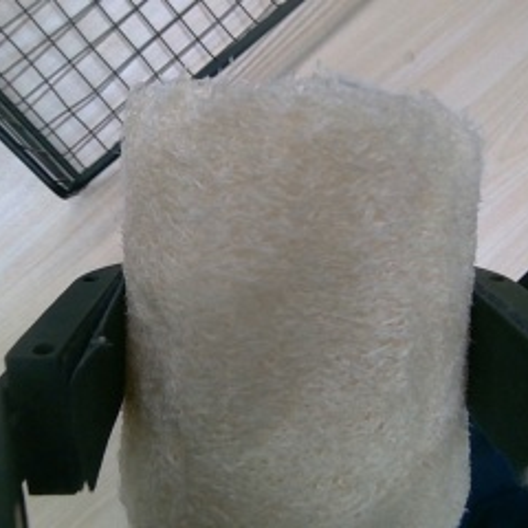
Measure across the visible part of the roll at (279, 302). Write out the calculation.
True size ≈ 5.7 cm
Endpoints: (128, 301), (467, 305)
Size in pixels = √((467 − 128)² + (305 − 301)²) = 339 px
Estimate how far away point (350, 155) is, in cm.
6.8
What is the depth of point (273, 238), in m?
0.070
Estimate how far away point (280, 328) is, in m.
0.072
